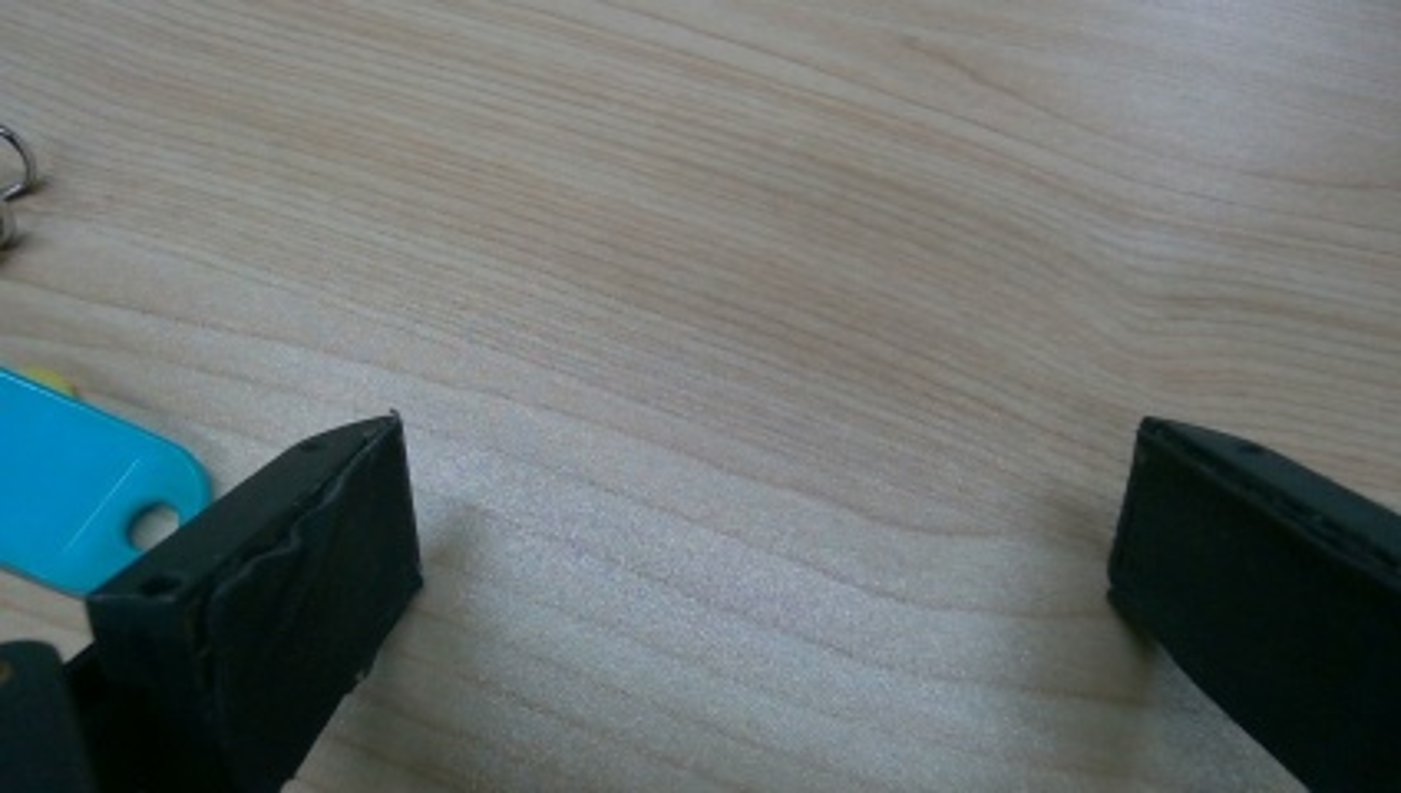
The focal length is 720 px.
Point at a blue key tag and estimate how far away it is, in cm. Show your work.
Location: (74, 480)
Endpoints: (42, 584), (115, 414)
Span in pixels = √((115 − 42)² + (584 − 414)²) = 185 px
Real span ≈ 2.3 cm
Distance from the camera = focal length × real span / span in pixels = 720 × 2.3 / 185 = 9.0 cm
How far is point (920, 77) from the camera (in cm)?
14.1
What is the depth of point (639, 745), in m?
0.088
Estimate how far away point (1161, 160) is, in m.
0.132
